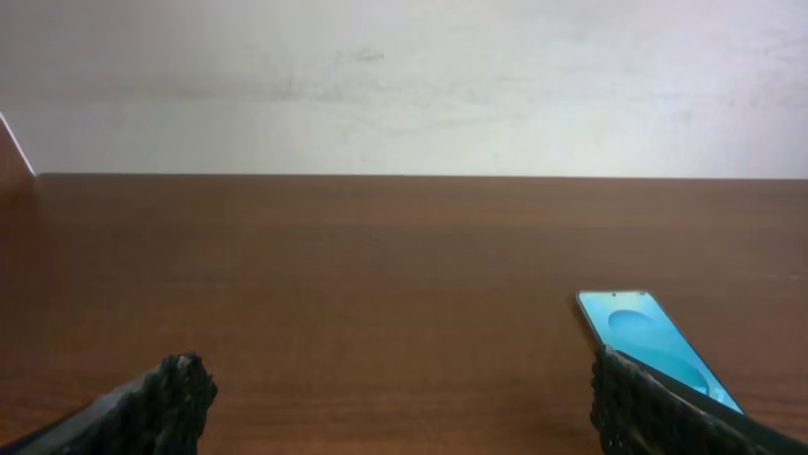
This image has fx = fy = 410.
Which way should the end effector shift to line up with the phone seen at <629, 321>, left or right? right
how far is the phone seen at <629, 321> in front of gripper along the direction its pointing
Use inches. ~8.0 inches
